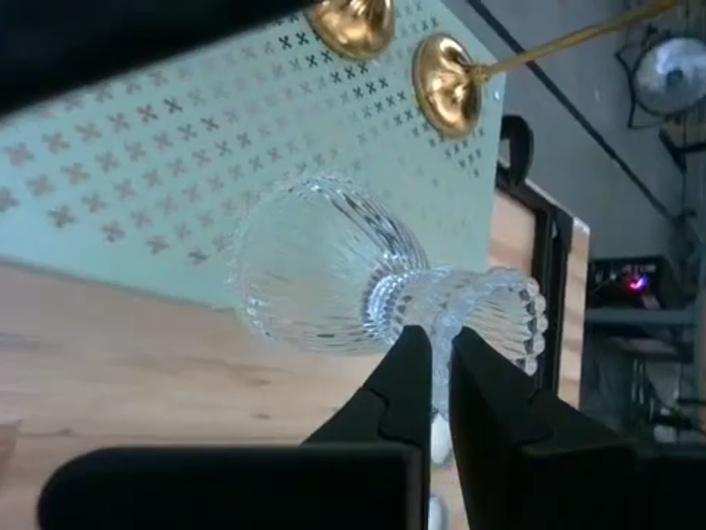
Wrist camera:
[INFO] camera range to the spot at (11, 336): 0.3 meters
[INFO] real distance the spot at (628, 302) to the spot at (11, 336): 2.5 meters
[INFO] the spot at (202, 402) observed depth: 0.4 meters
[INFO] the spot at (628, 302) distance from viewpoint: 2.2 meters
[INFO] the spot at (637, 77) distance from the spot at (646, 286): 2.1 meters
[INFO] measured depth of the spot at (658, 265): 2.2 meters
